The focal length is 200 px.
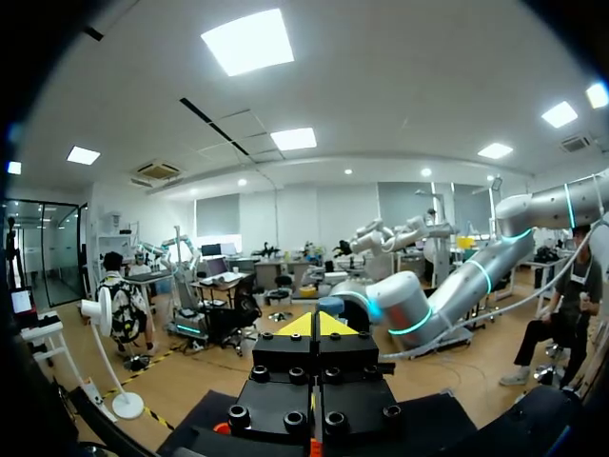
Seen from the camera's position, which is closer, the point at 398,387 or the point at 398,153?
the point at 398,387

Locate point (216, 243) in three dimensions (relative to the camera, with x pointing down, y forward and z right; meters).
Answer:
(0.128, 4.820, -2.521)

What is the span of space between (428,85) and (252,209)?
14.632ft

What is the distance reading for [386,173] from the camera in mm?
4166

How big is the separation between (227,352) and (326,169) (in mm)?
3560

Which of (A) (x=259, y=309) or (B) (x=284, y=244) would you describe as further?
(B) (x=284, y=244)

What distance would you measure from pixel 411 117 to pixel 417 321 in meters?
2.60

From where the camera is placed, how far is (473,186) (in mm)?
4377

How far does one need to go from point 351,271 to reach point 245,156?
2.53 m

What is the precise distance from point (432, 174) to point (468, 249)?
2.90 metres

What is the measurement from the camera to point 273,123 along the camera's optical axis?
86.34 inches

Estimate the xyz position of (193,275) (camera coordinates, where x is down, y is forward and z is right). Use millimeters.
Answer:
(528, 2470, -1701)

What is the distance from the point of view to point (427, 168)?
3.66 meters

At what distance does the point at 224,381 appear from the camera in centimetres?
128.9

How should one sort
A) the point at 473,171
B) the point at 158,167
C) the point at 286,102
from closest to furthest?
the point at 286,102 < the point at 158,167 < the point at 473,171

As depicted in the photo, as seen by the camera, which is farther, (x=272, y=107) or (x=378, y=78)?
(x=272, y=107)

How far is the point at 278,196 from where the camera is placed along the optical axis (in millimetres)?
4794

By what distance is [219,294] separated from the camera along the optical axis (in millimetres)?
3521

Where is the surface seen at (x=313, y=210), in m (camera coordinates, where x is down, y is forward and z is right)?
(-0.646, 4.739, -0.004)

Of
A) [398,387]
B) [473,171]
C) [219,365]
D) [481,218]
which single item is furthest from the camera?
[481,218]

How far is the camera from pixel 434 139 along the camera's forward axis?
8.287 feet

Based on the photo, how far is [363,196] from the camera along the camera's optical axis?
4.75 meters

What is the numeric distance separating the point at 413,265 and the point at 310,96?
383.8 centimetres
